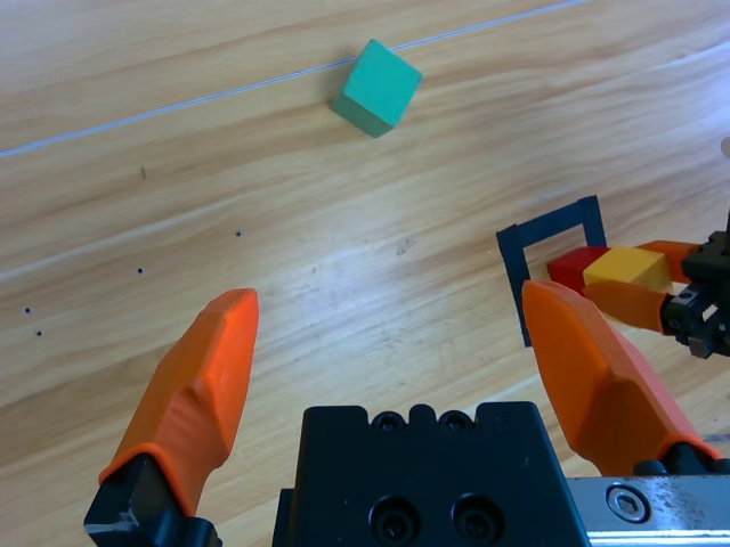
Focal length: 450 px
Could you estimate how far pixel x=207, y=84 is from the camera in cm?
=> 29 cm.
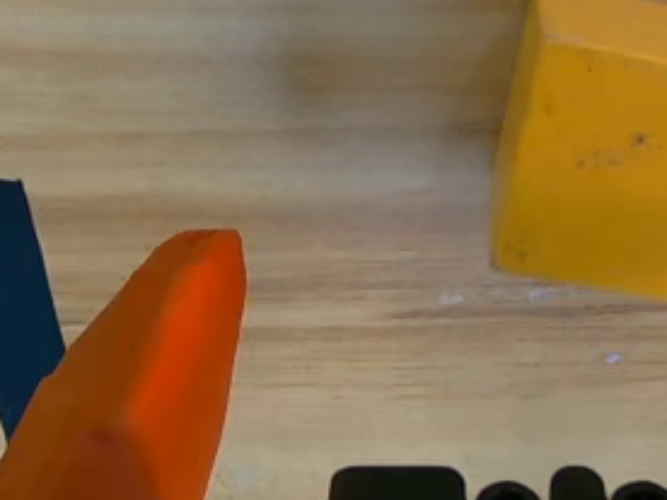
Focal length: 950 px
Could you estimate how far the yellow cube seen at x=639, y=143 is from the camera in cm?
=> 14 cm.
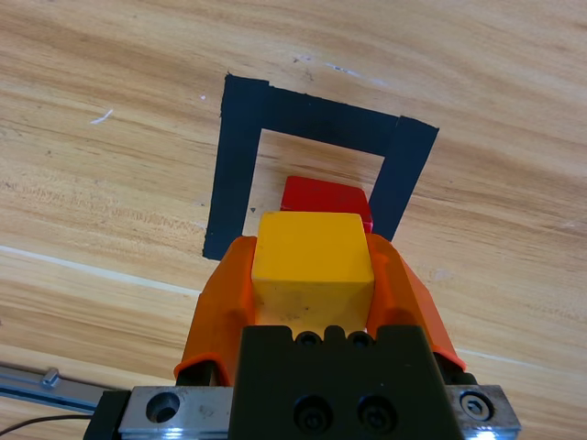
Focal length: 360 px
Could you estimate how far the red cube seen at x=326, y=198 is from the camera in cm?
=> 17 cm.
